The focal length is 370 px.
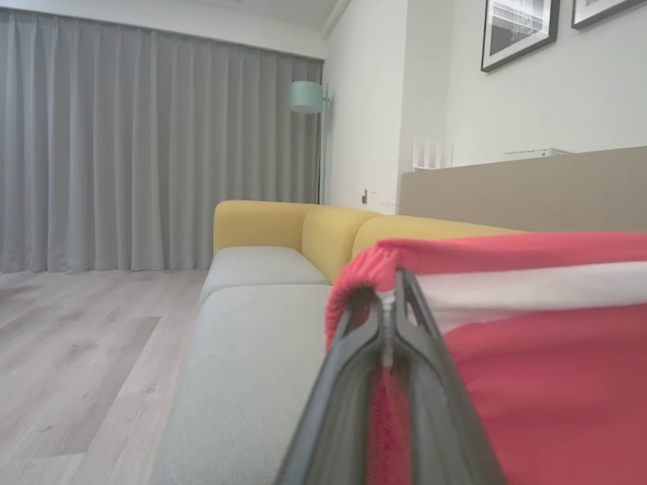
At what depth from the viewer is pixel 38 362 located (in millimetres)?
1659

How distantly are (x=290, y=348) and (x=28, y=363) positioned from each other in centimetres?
137.1

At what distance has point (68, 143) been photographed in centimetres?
336.8

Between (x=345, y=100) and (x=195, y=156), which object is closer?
(x=345, y=100)

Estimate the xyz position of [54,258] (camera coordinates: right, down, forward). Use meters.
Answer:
(-2.253, 0.135, 3.424)

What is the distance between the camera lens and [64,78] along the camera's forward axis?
3.320 m

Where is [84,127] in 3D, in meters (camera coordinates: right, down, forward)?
(-1.990, -0.966, 3.388)

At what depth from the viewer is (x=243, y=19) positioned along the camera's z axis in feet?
11.592

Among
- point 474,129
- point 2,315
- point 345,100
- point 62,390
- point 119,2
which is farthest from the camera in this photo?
point 119,2

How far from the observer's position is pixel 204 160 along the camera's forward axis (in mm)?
3620

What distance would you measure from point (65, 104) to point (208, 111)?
3.638 feet

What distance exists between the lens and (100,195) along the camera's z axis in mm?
3462

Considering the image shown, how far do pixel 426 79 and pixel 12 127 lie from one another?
3.321 m

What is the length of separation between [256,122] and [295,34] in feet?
3.074

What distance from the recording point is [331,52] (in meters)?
3.471

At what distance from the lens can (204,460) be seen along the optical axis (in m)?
0.554

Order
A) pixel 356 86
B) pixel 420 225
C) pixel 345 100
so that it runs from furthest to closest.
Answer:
pixel 345 100, pixel 356 86, pixel 420 225

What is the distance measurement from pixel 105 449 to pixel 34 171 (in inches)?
120.20

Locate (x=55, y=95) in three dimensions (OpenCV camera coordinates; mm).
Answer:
(-2174, -1205, 3309)

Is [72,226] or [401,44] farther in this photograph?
[72,226]

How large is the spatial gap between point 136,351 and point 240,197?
2.156 m

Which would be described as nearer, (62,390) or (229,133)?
(62,390)

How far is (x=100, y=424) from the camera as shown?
1.222 meters
